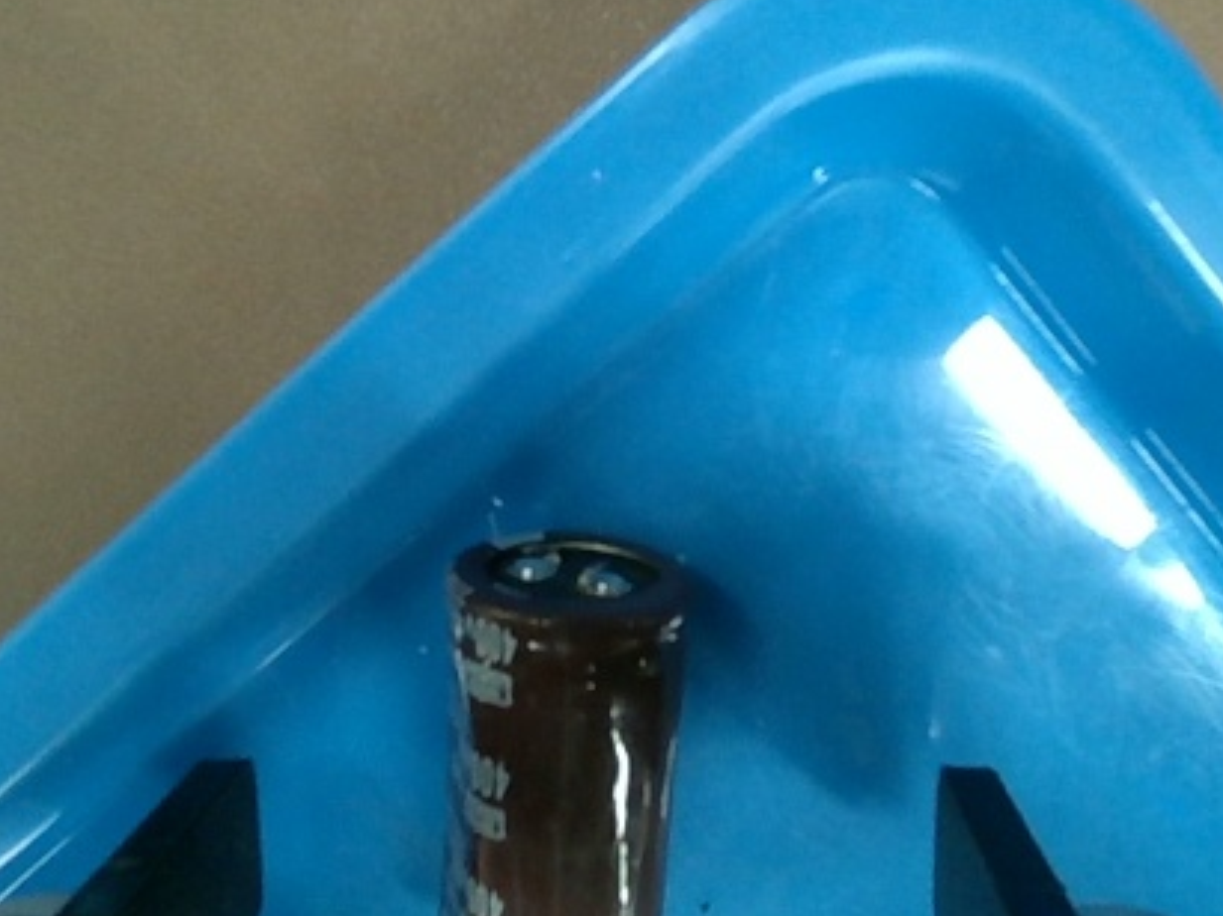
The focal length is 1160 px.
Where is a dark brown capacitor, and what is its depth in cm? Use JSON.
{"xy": [560, 813], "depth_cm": 13.0}
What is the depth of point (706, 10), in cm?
11.3
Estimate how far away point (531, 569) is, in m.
0.138
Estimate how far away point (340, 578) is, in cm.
14.9
